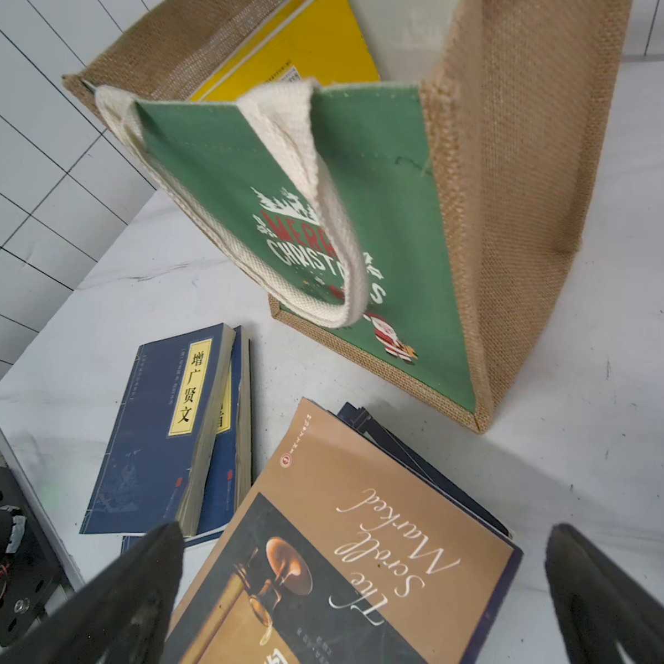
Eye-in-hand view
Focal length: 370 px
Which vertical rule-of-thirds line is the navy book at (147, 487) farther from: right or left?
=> Right
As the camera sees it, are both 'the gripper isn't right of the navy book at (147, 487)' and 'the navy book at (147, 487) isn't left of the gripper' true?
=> No
